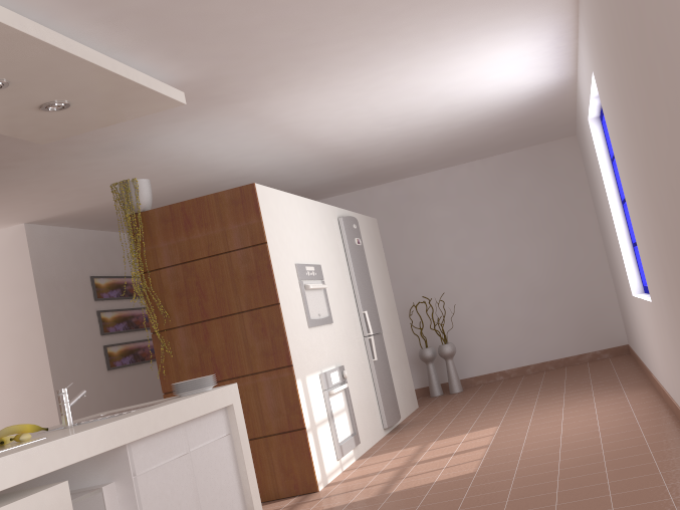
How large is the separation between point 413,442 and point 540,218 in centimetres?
400

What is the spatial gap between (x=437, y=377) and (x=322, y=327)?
367 centimetres

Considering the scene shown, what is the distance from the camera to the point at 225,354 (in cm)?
583

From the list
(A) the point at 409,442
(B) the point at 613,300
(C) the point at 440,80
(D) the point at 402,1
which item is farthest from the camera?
(B) the point at 613,300

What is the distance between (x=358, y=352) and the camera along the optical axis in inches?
290

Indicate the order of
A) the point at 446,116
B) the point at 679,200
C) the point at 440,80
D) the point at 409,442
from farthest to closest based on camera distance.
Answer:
the point at 446,116, the point at 409,442, the point at 440,80, the point at 679,200

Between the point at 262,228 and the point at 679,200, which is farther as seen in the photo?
the point at 262,228

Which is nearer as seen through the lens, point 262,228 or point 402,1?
point 402,1

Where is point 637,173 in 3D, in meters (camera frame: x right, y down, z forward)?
(1.41, -0.39, 4.14)

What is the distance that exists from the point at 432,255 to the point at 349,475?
181 inches

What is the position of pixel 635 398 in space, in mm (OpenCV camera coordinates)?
(2145, 1041, 6394)

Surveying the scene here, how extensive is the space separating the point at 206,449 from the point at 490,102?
159 inches

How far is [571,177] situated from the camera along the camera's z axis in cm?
986

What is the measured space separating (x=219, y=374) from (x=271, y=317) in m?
0.51

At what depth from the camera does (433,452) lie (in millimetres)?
6122

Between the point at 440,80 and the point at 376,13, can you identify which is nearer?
the point at 376,13

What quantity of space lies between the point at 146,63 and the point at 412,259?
6066 mm

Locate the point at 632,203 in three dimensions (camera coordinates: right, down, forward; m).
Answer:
(1.61, -0.28, 4.81)

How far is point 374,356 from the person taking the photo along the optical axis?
766 centimetres

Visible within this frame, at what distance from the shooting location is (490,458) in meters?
5.39

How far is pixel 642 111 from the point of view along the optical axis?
11.1ft

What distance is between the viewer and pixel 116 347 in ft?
30.2

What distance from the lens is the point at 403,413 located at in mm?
8451
